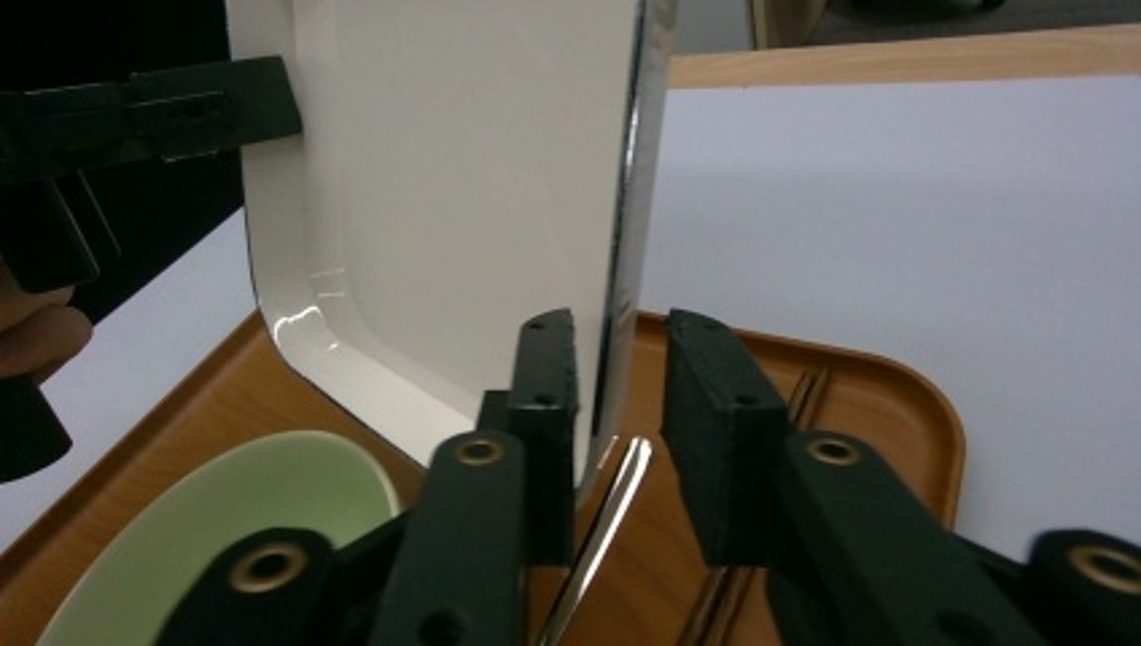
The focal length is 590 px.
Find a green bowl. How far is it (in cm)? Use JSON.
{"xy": [300, 477], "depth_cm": 21.0}
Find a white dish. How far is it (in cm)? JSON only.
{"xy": [450, 208], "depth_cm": 16.2}
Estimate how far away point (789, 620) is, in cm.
7.0
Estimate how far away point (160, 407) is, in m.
0.333
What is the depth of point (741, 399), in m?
0.076
